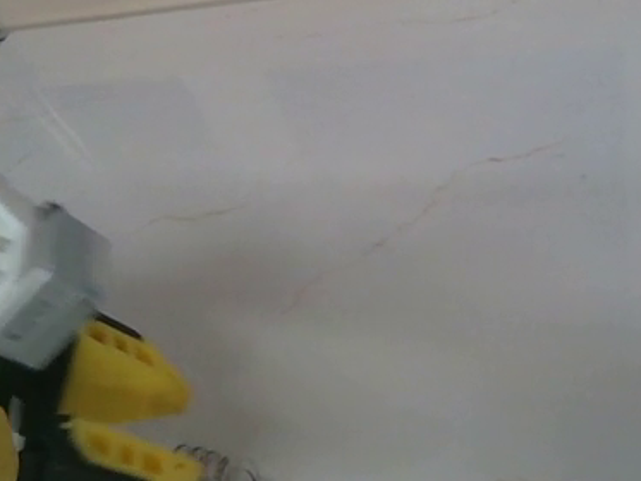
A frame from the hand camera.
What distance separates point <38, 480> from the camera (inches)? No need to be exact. About 9in.
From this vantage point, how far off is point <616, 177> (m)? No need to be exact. About 0.40m.
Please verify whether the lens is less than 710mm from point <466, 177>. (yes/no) Yes.
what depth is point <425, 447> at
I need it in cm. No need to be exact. About 34cm.
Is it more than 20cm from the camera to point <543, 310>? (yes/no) Yes.
